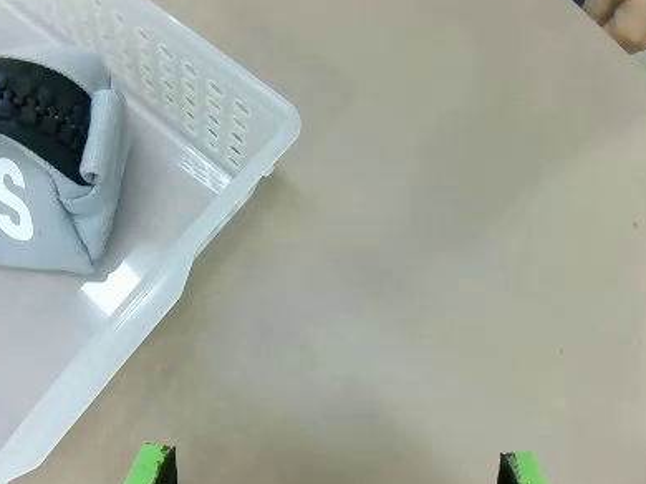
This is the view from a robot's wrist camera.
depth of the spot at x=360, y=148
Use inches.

It's roughly 10.4 inches from the lens.

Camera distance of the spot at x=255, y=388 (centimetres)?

That's 24.0 centimetres.

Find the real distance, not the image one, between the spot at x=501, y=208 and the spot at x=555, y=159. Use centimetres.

I'd say 3.8 centimetres.

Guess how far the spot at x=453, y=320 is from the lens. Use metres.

Depth: 0.248 metres.

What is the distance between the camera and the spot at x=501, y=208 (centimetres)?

26.0 centimetres or so.

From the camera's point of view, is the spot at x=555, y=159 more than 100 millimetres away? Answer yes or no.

yes

